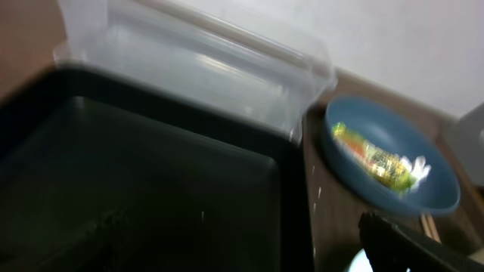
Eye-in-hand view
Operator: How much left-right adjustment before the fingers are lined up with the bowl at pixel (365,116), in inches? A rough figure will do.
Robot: I need to move sideways to line up with the bowl at pixel (365,116), and the move is 8 in right.
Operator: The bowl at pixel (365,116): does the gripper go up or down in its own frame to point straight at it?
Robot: In the end effector's frame, the vertical direction toward the bowl at pixel (365,116) is down.
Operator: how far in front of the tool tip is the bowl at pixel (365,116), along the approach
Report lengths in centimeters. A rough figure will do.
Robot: The bowl at pixel (365,116) lies ahead of the gripper tips, along the gripper axis, by 31 cm.
